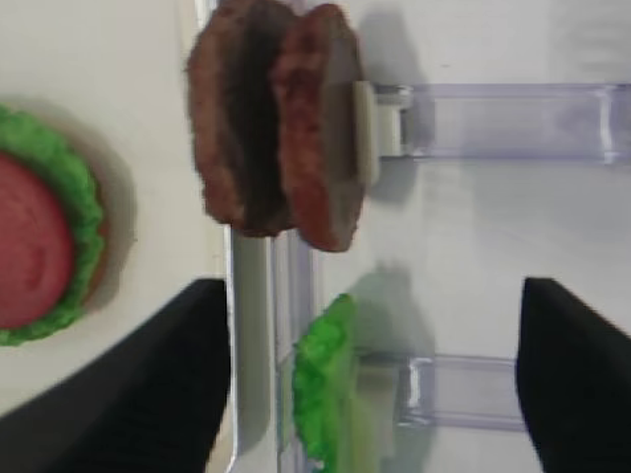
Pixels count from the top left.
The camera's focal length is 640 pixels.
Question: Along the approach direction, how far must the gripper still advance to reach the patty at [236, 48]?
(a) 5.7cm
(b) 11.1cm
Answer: (b)

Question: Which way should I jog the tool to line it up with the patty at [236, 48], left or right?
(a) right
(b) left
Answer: (b)

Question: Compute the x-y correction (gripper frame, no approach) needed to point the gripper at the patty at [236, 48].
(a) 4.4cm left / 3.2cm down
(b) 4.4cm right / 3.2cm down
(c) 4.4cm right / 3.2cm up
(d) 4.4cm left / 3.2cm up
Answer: (d)

